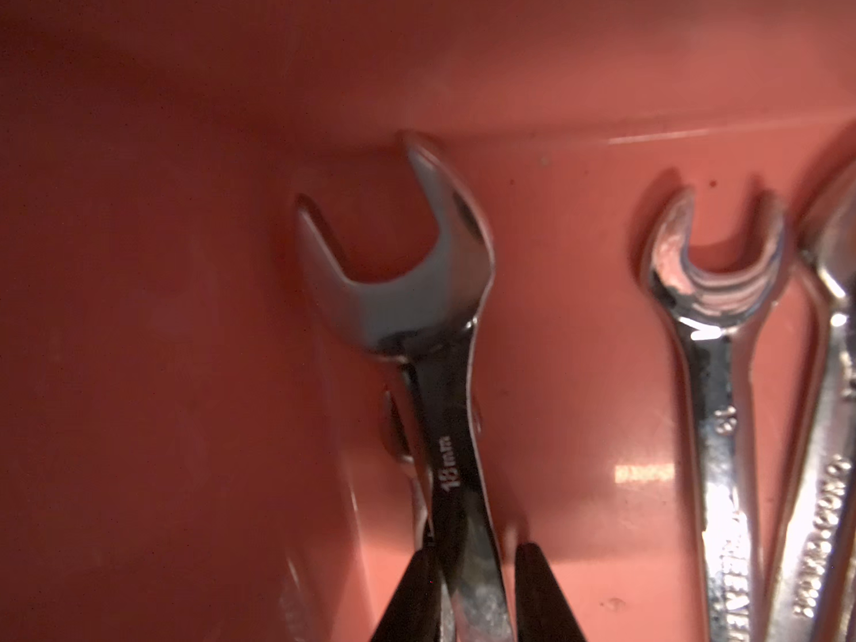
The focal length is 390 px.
Question: does the gripper need to shift right to line up with the small wrench near (715, 306)
(1) Yes
(2) No
Answer: 1

Question: tcp to the small wrench near (715, 306) along the approach axis, how far
Answer: 5 mm

